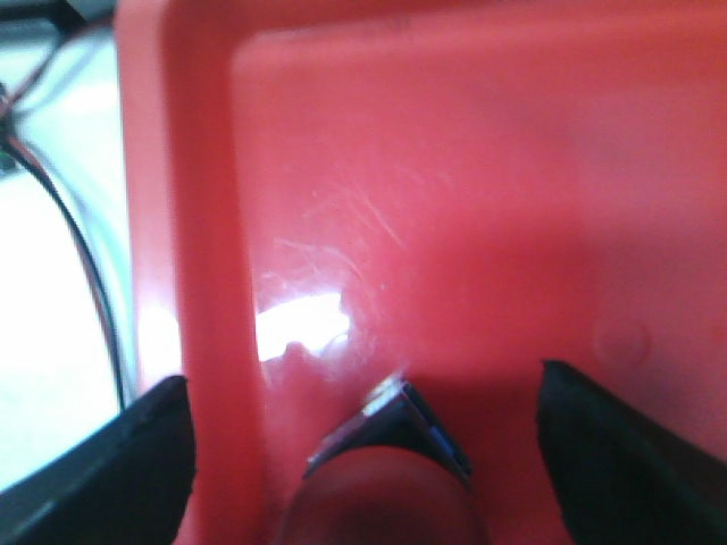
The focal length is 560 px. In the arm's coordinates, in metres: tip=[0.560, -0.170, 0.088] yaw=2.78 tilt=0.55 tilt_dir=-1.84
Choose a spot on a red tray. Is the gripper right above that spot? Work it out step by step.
Red tray: at (437, 192)
Where the gripper would land: (382, 399)
Offset right in the picture ≈ 0.020 m
Offset up in the picture ≈ 0.064 m
Picture right, in the arm's axes = (cos(yaw), sin(yaw)) = (cos(2.78), sin(2.78)) = (-0.935, 0.354)
Picture up, in the arm's axes = (-sin(yaw), cos(yaw)) = (-0.354, -0.935)
Move = offset right · picture right + offset up · picture up = 0.020 · (-0.935, 0.354) + 0.064 · (-0.354, -0.935) = (-0.041, -0.053) m
Goal = tip + move = (0.560, -0.170) + (-0.041, -0.053) = (0.519, -0.223) m
Length of the move = √((-0.041)² + (-0.053)²) = 0.067 m
Lined up (within 0.02 m)? 0.067 ≥ 0.02, so no
